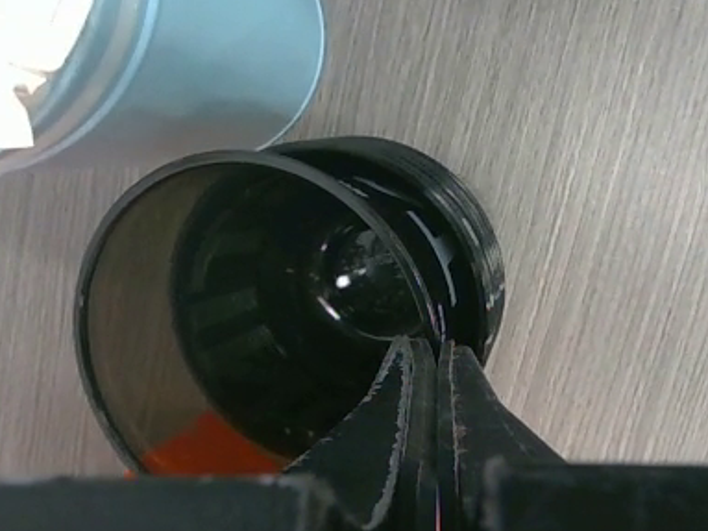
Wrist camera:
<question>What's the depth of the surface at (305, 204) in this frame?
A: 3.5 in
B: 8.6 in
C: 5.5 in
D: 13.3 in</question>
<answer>B</answer>
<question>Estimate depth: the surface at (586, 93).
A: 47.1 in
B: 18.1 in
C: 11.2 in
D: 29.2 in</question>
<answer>C</answer>
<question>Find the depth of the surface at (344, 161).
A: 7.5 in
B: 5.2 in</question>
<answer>A</answer>
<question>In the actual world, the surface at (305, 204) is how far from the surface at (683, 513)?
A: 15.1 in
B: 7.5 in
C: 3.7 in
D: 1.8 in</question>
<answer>B</answer>
